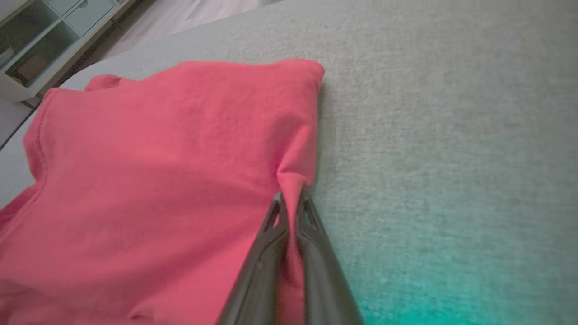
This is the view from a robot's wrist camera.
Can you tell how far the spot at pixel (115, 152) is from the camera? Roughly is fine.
0.12 m from the camera.
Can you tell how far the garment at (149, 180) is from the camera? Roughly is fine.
0.10 m from the camera.
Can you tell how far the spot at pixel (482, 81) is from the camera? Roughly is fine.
0.11 m from the camera.
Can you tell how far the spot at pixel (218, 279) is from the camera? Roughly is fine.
0.09 m from the camera.
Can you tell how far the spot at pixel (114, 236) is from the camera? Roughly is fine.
0.10 m from the camera.
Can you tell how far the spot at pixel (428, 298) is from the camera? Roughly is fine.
0.08 m from the camera.
